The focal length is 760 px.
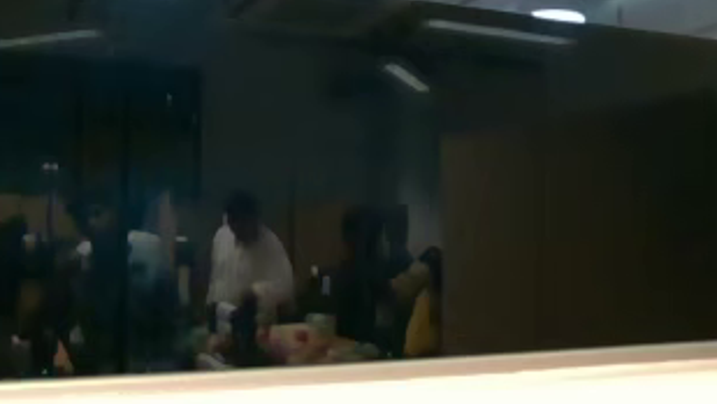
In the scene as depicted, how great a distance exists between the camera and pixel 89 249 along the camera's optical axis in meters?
0.744

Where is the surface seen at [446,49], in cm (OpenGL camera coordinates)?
(10.7, 18.8, -95.3)

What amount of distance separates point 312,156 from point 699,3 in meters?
0.654

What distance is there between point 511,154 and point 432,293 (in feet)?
0.691

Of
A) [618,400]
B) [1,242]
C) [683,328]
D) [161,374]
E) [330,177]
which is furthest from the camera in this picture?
[683,328]

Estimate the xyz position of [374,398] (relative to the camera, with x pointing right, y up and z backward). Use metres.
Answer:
(0.016, -0.213, -0.820)

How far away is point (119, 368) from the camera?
0.748 m

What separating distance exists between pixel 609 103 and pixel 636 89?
0.055 metres

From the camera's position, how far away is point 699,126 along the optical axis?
3.677 ft

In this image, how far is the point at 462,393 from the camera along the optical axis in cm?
86.6

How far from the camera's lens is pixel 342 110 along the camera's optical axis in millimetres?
883

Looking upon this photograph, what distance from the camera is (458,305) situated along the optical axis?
928 mm

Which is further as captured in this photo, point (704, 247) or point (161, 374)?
point (704, 247)

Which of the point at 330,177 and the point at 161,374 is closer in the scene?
the point at 161,374

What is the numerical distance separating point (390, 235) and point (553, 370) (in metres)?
0.261

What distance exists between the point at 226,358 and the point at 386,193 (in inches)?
10.56

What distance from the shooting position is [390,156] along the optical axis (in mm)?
905

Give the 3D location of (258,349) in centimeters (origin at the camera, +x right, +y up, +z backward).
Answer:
(-11.0, -16.1, -81.3)

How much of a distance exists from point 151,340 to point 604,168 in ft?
2.088

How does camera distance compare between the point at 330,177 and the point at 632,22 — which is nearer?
the point at 330,177

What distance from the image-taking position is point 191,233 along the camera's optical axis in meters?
0.792

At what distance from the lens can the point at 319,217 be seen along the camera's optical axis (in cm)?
85.9

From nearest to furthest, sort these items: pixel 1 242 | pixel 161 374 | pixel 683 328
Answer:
pixel 1 242
pixel 161 374
pixel 683 328
